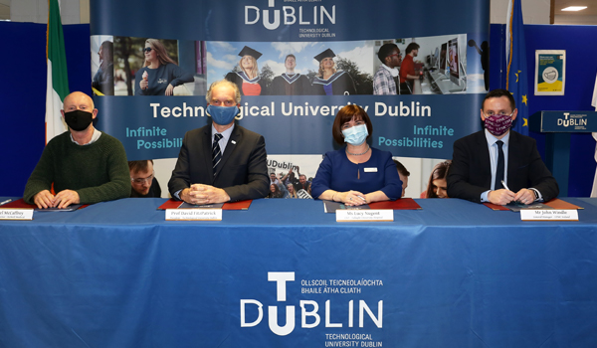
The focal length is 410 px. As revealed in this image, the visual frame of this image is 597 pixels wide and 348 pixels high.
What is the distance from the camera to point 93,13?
3.35 m

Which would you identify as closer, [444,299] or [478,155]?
[444,299]

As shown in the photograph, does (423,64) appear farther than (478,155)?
Yes

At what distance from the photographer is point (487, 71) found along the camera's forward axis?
3.37 m

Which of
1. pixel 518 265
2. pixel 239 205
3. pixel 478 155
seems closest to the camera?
pixel 518 265

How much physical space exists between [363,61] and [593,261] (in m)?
2.56

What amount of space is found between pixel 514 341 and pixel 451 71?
2.50 m

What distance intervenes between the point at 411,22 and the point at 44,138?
3.72 metres

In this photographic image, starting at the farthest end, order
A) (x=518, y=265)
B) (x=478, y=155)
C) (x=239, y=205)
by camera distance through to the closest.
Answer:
1. (x=478, y=155)
2. (x=239, y=205)
3. (x=518, y=265)

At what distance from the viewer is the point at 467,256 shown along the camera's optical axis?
4.85 ft

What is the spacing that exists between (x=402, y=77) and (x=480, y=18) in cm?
75

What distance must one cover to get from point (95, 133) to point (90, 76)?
6.88 feet

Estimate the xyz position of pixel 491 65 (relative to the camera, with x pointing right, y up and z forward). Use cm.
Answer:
(183, 103, 389)

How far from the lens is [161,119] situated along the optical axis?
3.58m

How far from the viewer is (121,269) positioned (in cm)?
151

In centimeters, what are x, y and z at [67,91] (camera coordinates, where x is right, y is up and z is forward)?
(-205, 73, 363)

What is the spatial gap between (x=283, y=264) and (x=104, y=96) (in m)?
2.63

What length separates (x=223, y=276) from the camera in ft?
4.96

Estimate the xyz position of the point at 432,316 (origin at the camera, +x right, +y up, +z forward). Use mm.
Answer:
(484, -516, 1482)

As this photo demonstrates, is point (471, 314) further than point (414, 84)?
No

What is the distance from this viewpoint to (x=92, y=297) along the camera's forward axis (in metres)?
1.50

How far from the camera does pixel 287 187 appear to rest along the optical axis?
3.76m

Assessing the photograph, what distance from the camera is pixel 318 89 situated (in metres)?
3.67
